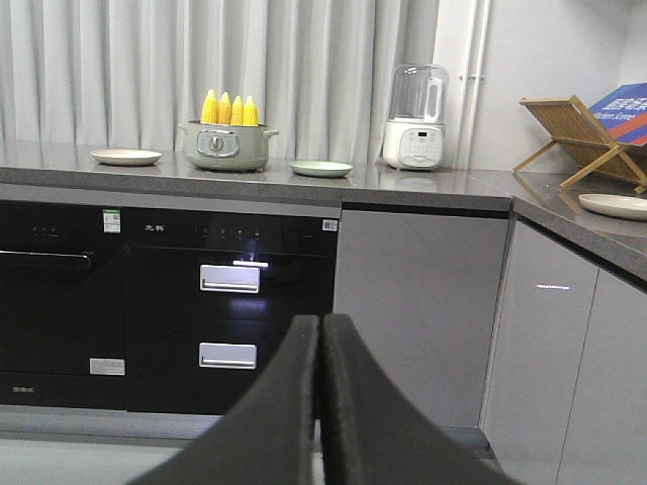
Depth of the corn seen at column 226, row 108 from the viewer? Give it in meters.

About 1.579m.

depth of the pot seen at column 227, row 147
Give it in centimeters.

About 142.0cm.

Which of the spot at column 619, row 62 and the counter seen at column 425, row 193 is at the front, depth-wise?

The counter seen at column 425, row 193.

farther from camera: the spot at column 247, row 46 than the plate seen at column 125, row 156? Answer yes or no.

Yes.

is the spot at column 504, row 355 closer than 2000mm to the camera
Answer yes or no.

Yes.

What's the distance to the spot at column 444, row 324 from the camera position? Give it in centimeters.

About 146.2cm.

